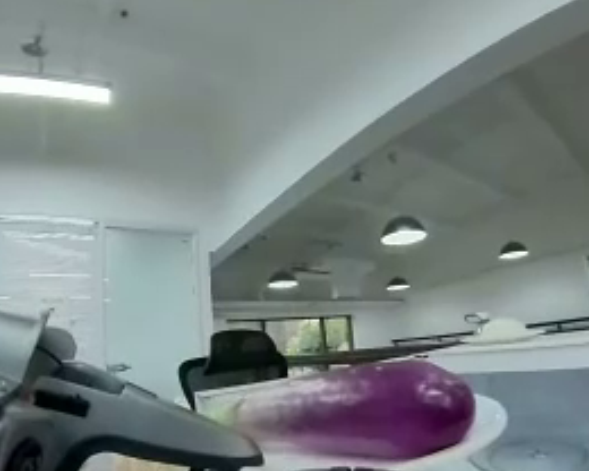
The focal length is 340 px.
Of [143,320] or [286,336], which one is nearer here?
[143,320]

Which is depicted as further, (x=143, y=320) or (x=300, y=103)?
(x=143, y=320)

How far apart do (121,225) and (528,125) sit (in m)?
4.315

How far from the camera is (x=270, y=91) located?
2896 millimetres

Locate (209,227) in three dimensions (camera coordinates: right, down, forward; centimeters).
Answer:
(-89.2, -9.4, 366.4)

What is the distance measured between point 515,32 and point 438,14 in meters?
0.482

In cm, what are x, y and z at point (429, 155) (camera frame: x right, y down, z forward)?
(153.9, -98.7, 383.3)

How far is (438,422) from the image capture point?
0.388ft

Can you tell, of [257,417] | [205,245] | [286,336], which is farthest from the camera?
[286,336]

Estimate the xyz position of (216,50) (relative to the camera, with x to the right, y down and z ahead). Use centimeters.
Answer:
(-65.4, -149.4, 273.4)

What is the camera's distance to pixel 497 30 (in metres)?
1.184

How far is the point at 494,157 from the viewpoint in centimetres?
375.4

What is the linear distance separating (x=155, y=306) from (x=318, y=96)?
2.381 m

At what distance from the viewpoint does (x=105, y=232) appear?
3.254 meters

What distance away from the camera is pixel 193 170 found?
3.772m

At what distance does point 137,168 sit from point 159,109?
640mm

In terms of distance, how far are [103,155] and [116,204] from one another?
21.85 inches

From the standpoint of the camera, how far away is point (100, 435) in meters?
0.115

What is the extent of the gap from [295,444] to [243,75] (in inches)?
127.91

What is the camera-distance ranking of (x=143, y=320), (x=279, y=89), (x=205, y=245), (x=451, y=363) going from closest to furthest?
(x=451, y=363) < (x=279, y=89) < (x=143, y=320) < (x=205, y=245)

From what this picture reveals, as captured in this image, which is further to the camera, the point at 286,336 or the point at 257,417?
the point at 286,336

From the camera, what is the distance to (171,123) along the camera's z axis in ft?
11.455

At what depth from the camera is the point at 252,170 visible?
119.29 inches
